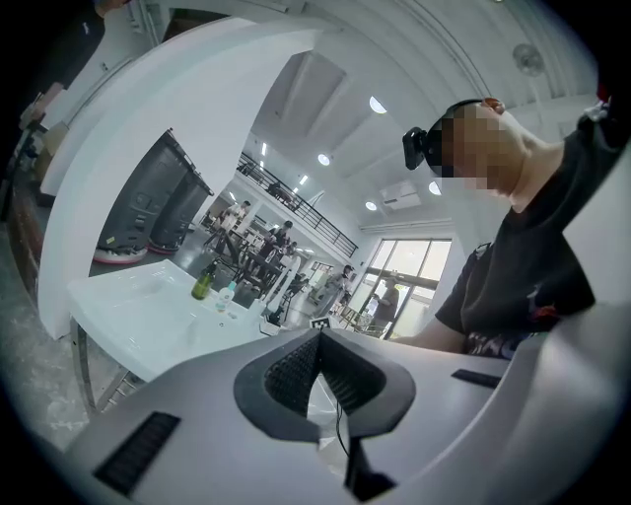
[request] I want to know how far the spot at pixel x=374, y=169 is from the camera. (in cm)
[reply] around 420.1cm
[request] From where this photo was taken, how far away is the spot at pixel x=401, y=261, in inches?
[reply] around 190.7in
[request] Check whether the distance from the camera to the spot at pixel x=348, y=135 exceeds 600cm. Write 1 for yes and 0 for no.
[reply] 0
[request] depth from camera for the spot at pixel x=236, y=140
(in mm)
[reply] around 2153mm
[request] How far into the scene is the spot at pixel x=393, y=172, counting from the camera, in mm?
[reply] around 3889mm
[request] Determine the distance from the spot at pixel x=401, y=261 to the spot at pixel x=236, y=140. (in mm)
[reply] around 5727mm
